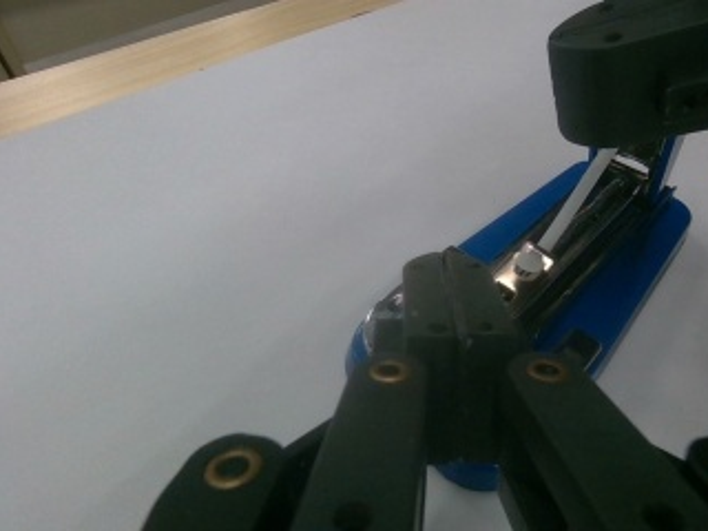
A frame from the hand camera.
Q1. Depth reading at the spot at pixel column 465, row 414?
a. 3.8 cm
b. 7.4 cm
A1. b

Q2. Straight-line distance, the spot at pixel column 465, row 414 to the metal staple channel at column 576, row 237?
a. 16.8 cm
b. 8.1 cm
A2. b

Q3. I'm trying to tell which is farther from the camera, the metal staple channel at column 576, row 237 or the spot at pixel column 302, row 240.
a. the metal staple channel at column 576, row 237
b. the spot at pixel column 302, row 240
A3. b

